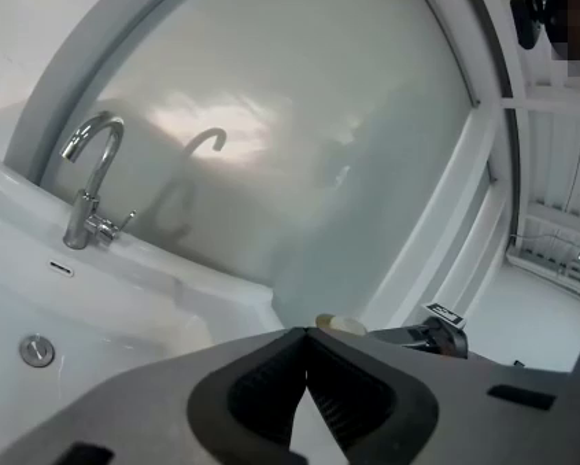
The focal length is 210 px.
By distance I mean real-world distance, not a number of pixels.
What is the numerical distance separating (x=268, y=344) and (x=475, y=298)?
3.129 m

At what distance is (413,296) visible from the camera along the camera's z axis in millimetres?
1097

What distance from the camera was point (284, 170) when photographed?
2.162 ft

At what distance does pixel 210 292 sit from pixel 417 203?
1150mm

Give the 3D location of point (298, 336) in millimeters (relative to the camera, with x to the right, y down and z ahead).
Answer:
(4, 52, 97)

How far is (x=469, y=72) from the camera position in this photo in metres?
0.904

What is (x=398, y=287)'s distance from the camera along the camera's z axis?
3.651 ft

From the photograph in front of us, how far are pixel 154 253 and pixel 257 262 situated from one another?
0.353m

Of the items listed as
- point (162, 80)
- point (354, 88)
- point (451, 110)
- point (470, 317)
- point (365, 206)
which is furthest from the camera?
point (470, 317)

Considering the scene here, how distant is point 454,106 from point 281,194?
1342 mm

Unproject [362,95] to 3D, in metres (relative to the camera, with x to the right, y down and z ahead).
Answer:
(0.279, -0.539, 0.687)

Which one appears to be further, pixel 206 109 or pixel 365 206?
pixel 365 206

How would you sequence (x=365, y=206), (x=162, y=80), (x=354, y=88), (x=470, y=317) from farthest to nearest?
(x=470, y=317)
(x=365, y=206)
(x=354, y=88)
(x=162, y=80)

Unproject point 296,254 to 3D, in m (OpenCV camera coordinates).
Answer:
(0.026, 0.085, 0.791)

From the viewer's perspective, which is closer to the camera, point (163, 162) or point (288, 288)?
point (163, 162)

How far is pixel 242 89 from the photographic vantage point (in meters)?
0.517

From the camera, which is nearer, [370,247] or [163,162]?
[163,162]

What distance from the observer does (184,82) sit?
0.447 meters

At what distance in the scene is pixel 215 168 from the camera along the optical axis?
0.564 metres

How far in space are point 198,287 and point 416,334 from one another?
480 millimetres

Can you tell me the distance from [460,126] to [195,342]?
1.826 m

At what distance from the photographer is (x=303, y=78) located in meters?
0.576

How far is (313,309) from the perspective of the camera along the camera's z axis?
3.086ft
